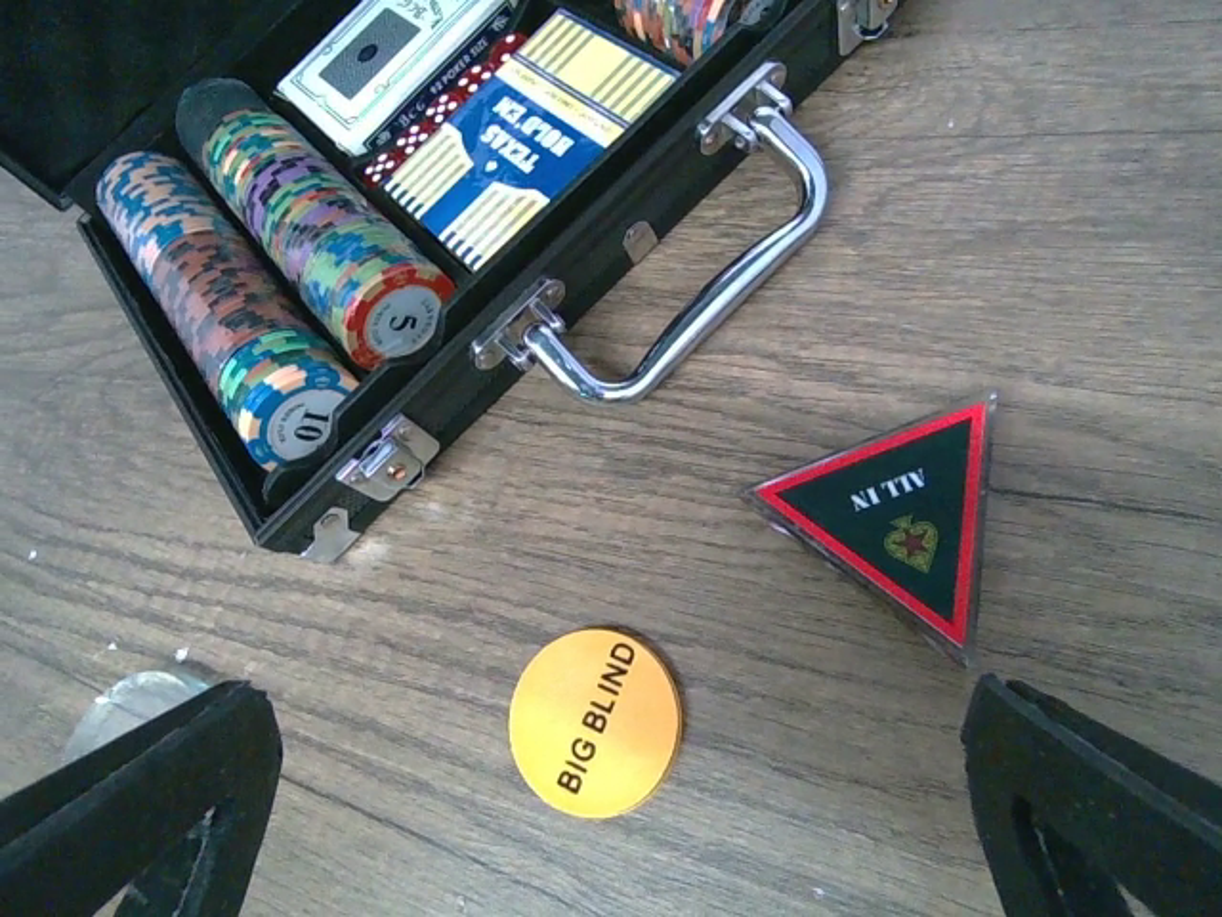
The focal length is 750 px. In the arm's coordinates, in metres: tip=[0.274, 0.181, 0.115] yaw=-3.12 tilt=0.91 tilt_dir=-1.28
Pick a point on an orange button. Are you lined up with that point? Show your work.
Orange button: pixel (596, 717)
Where the gripper would land, going straight down: (754, 761)
Gap right in the image ≈ -0.040 m
Gap up in the image ≈ 0.011 m
Image right, in the arm's axes = (cos(yaw), sin(yaw)) = (cos(-3.12), sin(-3.12)) = (-1.000, -0.022)
Image up, in the arm's axes = (-sin(yaw), cos(yaw)) = (0.022, -1.000)
Move = gap right × image right + gap up × image up = -0.040 × (-1.000, -0.022) + 0.011 × (0.022, -1.000) = (0.040, -0.010) m
Goal = tip + move = (0.274, 0.181) + (0.040, -0.010) = (0.314, 0.171) m
Distance to move = √(0.040² + (-0.010)²) = 0.041 m
Lined up (within 0.02 m)? 0.041 ≥ 0.02, so no
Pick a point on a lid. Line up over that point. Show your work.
Lid: pixel (96, 71)
Where the gripper would land, going straight down: (754, 761)
Gap right in the image ≈ -0.237 m
Gap up in the image ≈ 0.260 m
Image right, in the arm's axes = (cos(yaw), sin(yaw)) = (cos(-3.12), sin(-3.12)) = (-1.000, -0.022)
Image up, in the arm's axes = (-sin(yaw), cos(yaw)) = (0.022, -1.000)
Move = gap right × image right + gap up × image up = -0.237 × (-1.000, -0.022) + 0.260 × (0.022, -1.000) = (0.243, -0.255) m
Goal = tip + move = (0.274, 0.181) + (0.243, -0.255) = (0.517, -0.074) m
Distance to move = √(0.243² + (-0.255)²) = 0.352 m
Lined up already (within 0.02 m)? 0.352 ≥ 0.02, so no
